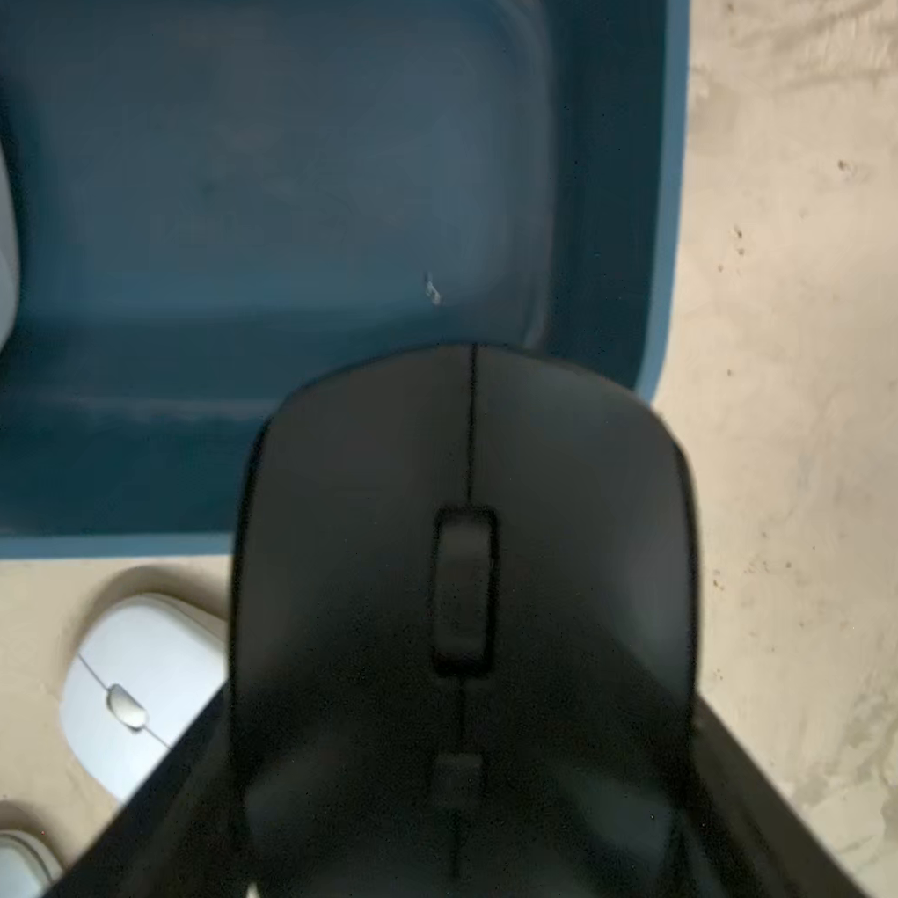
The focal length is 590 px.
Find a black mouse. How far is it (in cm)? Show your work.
Position in the image: (502, 602)
Endpoints: (232, 625), (696, 625)
Size in the image = 696 − 232 = 464 px
Physical size ≈ 5.4 cm
Distance from the camera = focal length × physical size / size in the image = 590 × 5.4 / 464 = 6.9 cm
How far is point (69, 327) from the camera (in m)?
0.179
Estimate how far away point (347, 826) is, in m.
0.068
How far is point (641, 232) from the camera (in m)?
0.147
